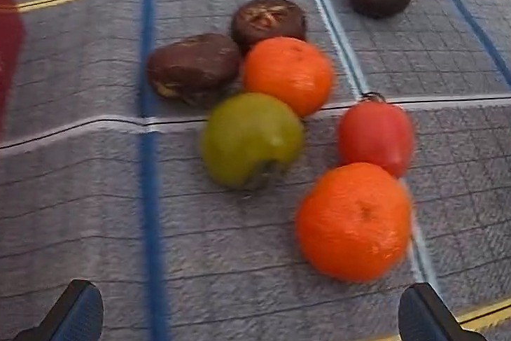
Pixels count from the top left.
Prompt: With a dark bar growing down from the image's top, would the small orange fruit at (353, 220) stay uncovered longer than the tomato at (373, 131)?
Response: yes

Prompt: If the image is revealed gradually from the bottom up, which of the small orange fruit at (353, 220) or the tomato at (373, 131) appears first?
Response: the small orange fruit

Prompt: To keep the tomato at (373, 131) from colliding with the green fruit at (253, 138), which sideways direction in the image should it not be moved, left or right?
Response: left

Prompt: In the camera image, which way should you move to go from the tomato at (373, 131) toward the green fruit at (253, 138), right or left?
Response: left

